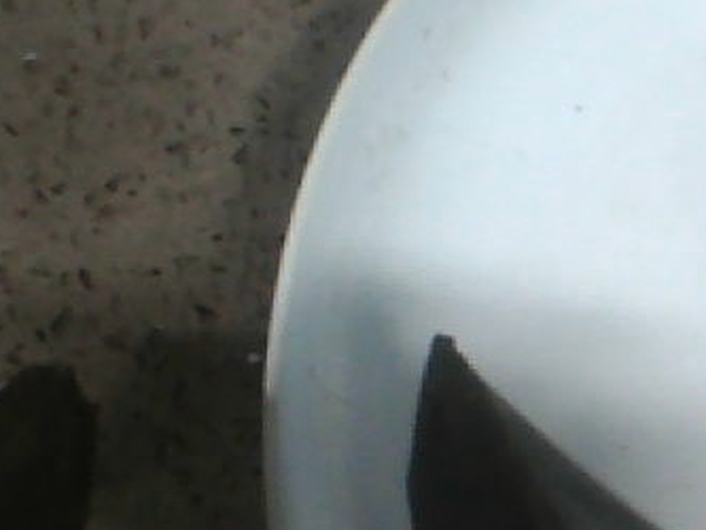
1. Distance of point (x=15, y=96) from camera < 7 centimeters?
No
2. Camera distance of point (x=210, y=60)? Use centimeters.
13.8 centimeters
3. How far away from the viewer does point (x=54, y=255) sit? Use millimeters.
132 millimeters
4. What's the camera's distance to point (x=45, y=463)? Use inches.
4.2 inches
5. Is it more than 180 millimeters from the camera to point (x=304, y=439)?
No
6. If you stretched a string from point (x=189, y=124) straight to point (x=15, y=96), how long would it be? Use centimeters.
2.3 centimeters
